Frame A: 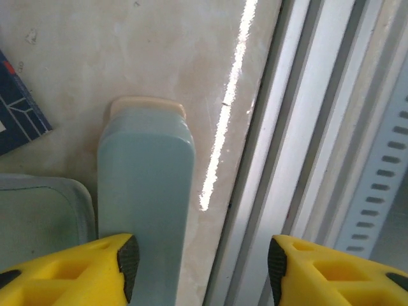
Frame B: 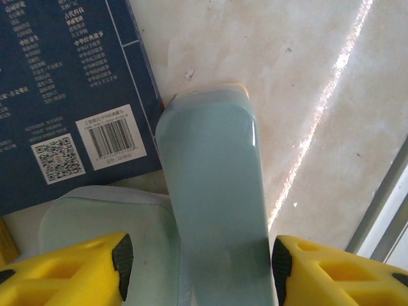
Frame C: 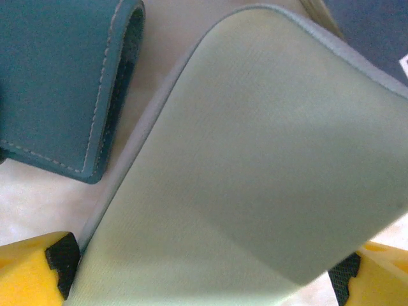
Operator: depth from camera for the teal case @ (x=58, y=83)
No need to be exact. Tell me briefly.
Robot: 8 cm.
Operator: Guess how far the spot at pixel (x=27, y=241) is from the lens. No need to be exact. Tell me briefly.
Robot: The camera is 8 cm from the spot at pixel (x=27, y=241).
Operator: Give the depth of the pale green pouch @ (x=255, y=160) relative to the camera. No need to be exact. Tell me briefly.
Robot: Its depth is about 7 cm.
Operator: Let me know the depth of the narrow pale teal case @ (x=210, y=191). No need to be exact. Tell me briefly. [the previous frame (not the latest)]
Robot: About 10 cm from the camera.
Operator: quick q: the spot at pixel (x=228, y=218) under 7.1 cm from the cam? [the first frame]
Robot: no
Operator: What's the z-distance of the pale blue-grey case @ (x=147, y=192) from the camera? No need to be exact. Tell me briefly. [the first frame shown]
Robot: Roughly 9 cm from the viewpoint.
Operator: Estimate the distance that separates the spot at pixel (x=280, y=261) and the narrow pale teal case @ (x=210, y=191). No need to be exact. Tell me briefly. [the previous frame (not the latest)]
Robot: Around 4 cm.
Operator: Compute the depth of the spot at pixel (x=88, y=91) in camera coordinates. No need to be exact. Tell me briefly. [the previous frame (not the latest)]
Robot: I'd estimate 14 cm.
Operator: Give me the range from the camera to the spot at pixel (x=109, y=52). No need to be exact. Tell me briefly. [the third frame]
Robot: About 7 cm from the camera.
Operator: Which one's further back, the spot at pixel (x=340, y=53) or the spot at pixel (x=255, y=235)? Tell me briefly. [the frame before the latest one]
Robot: It would be the spot at pixel (x=340, y=53).
